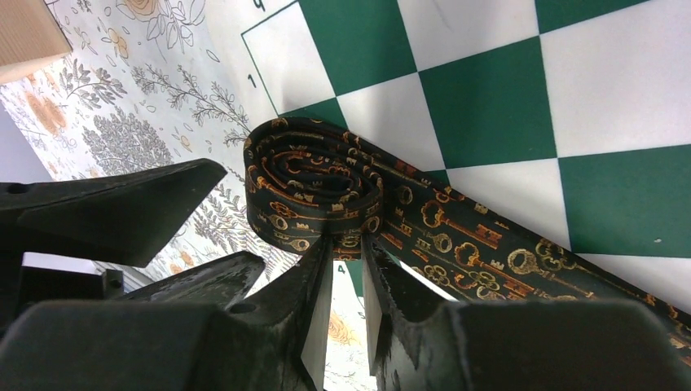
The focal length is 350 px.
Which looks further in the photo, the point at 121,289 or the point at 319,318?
the point at 121,289

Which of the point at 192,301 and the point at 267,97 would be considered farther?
the point at 267,97

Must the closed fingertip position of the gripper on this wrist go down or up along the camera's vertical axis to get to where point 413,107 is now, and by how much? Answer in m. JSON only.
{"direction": "up", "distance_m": 0.051}

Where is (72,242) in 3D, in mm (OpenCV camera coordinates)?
(-124, 19, 156)

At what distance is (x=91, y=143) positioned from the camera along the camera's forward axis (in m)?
0.32

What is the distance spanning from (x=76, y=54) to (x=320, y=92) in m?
0.22

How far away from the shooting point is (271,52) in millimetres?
148

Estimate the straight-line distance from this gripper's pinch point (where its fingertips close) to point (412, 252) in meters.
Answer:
0.03

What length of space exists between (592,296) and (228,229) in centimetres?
22.4

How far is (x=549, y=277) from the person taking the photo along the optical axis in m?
0.12

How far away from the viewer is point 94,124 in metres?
0.30

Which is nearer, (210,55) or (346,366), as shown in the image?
(210,55)

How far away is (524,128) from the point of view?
4.30 inches

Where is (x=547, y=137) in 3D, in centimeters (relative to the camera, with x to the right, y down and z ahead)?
(6.1, -1.9, 10.7)

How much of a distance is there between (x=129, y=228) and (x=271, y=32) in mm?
112

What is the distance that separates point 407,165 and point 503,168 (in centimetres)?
3.5

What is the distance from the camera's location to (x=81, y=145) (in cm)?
34.1

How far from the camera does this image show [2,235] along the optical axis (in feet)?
0.46

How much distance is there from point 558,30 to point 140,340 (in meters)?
0.11

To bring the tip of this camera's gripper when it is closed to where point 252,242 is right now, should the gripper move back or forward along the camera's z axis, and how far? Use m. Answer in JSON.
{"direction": "forward", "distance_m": 0.102}

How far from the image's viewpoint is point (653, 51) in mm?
84

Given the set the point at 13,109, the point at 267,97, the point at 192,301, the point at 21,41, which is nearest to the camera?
the point at 192,301

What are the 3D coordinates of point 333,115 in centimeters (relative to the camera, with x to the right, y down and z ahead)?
(-0.6, -3.5, 14.8)

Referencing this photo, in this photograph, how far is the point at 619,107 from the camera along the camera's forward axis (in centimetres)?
9.3

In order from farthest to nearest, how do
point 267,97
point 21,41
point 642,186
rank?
point 21,41 → point 267,97 → point 642,186

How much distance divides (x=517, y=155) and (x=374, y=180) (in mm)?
51

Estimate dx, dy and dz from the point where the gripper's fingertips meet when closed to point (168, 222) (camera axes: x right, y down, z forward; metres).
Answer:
(-0.089, -0.007, 0.025)
